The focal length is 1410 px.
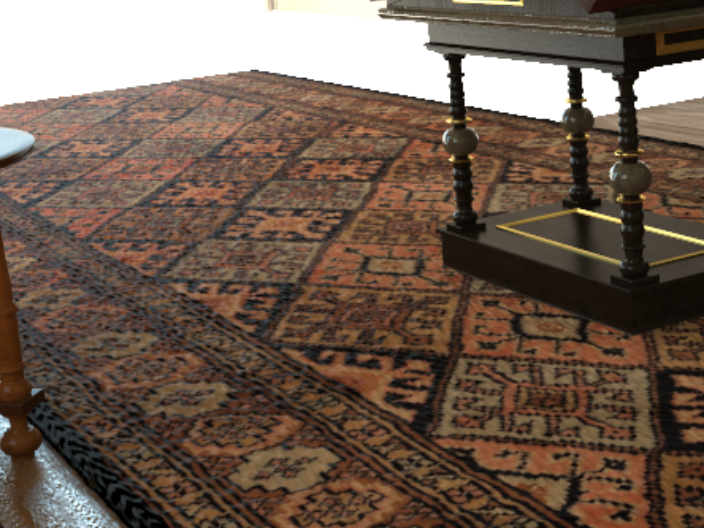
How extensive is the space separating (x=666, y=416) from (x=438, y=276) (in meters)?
1.89

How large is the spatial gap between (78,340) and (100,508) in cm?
162

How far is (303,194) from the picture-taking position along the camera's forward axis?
8032mm

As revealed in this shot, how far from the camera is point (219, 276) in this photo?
6.44 m

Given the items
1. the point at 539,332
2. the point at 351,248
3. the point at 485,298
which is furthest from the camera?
the point at 351,248

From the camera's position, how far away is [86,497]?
423cm

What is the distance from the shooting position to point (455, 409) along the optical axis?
15.1ft

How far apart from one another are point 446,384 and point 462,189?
150 cm

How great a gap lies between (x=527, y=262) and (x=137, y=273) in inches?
77.7

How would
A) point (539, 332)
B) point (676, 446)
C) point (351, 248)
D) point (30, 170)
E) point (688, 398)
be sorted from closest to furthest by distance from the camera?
1. point (676, 446)
2. point (688, 398)
3. point (539, 332)
4. point (351, 248)
5. point (30, 170)

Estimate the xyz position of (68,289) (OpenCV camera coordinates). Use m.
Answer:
(-1.29, 0.11, 6.44)

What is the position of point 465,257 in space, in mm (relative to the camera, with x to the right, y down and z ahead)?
(492, -29, 6097)

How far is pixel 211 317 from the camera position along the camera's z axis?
19.1ft

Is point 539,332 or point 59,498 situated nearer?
point 59,498

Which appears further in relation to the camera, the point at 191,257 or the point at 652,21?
the point at 191,257

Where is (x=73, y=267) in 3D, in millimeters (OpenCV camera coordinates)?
(-1343, 12, 6826)

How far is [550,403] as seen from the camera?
15.0ft

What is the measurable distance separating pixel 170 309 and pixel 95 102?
7028mm

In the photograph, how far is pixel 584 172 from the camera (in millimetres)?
6411

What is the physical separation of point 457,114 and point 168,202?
260 centimetres

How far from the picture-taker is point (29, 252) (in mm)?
7209

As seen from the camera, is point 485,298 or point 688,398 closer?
point 688,398

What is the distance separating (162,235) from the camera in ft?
24.1
